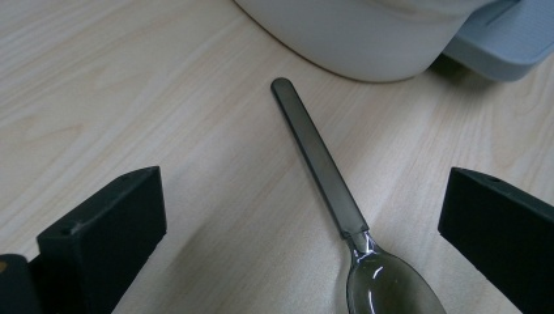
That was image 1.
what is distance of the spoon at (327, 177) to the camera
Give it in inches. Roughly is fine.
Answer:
5 in
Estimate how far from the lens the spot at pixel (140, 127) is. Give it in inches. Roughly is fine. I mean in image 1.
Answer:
5 in
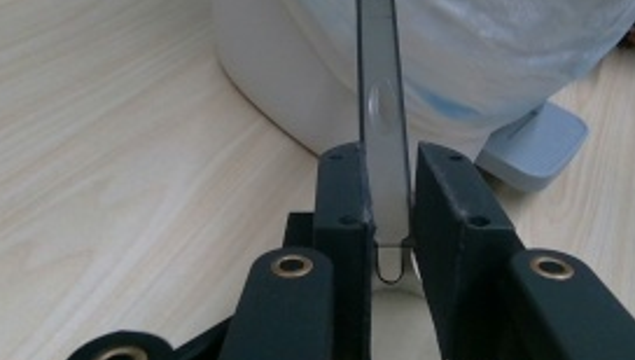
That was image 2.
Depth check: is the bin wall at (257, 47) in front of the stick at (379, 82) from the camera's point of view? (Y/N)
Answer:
N
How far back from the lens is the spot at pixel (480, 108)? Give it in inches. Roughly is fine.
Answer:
8 in
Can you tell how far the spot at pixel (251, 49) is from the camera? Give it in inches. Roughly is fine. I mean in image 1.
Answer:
6 in
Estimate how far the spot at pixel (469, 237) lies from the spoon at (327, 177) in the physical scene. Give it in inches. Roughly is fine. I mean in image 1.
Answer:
2 in
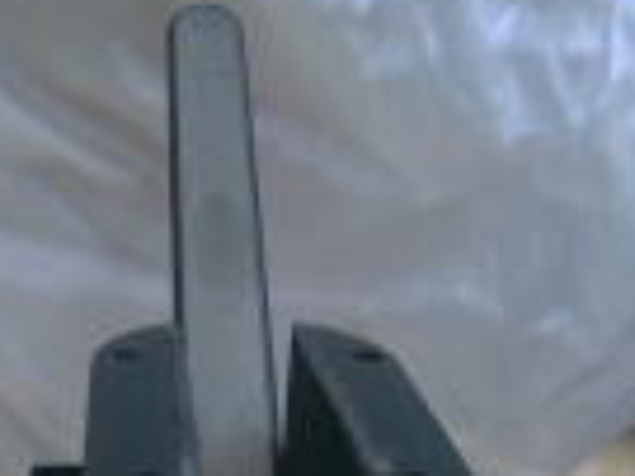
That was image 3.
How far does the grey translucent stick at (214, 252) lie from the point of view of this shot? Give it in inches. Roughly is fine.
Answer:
4 in
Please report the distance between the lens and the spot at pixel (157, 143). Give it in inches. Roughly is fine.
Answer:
8 in
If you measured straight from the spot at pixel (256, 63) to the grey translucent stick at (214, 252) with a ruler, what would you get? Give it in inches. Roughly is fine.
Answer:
3 in
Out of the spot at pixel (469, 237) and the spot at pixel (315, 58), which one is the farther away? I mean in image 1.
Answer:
the spot at pixel (315, 58)
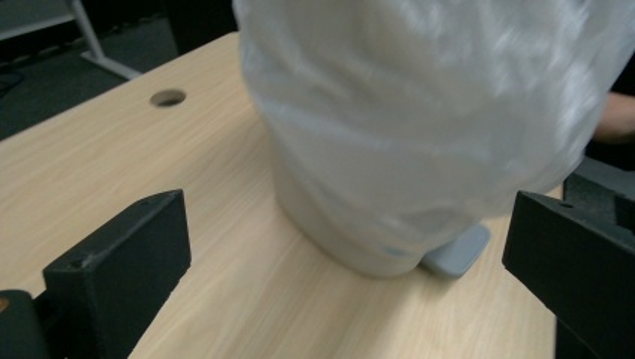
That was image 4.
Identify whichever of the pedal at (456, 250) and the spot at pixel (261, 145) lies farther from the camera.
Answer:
the spot at pixel (261, 145)
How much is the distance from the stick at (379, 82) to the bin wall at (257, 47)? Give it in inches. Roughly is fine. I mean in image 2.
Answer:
6 in
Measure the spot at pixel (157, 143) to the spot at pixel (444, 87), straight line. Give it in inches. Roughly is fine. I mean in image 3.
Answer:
2 in
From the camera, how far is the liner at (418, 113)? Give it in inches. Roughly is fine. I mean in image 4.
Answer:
6 in
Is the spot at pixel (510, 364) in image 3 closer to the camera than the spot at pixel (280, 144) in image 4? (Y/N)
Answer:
Y
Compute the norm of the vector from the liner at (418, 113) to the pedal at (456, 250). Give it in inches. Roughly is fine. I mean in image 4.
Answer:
7 in
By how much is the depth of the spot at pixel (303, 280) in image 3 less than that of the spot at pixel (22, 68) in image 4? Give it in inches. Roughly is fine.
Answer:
63 in
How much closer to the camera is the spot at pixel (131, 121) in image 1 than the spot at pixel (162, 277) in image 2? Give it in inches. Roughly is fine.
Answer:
3 in
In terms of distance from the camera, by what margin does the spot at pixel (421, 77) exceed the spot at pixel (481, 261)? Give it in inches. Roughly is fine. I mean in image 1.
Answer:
3 in
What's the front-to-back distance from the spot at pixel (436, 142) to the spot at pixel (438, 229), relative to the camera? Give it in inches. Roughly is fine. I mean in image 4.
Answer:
2 in
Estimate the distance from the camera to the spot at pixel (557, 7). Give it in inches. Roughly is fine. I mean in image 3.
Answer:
7 in
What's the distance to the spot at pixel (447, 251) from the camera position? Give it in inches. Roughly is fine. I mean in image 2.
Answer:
3 in
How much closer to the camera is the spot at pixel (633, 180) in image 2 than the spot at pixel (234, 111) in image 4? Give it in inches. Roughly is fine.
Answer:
7 in
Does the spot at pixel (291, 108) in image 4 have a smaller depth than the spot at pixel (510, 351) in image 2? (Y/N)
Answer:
N
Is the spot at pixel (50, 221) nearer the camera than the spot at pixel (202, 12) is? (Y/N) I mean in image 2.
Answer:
Y
